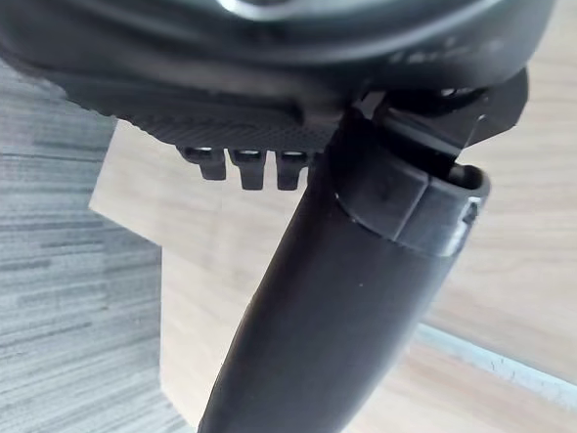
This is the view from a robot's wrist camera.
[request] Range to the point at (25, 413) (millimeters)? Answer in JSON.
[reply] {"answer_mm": 573}
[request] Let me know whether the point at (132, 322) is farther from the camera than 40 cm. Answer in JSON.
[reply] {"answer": true}
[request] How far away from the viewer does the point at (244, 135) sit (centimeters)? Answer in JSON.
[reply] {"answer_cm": 7.9}
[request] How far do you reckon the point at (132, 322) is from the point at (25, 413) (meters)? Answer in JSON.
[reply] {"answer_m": 0.254}
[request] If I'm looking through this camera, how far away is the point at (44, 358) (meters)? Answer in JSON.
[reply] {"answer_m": 0.587}
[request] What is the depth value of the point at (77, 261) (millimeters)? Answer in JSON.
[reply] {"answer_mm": 606}
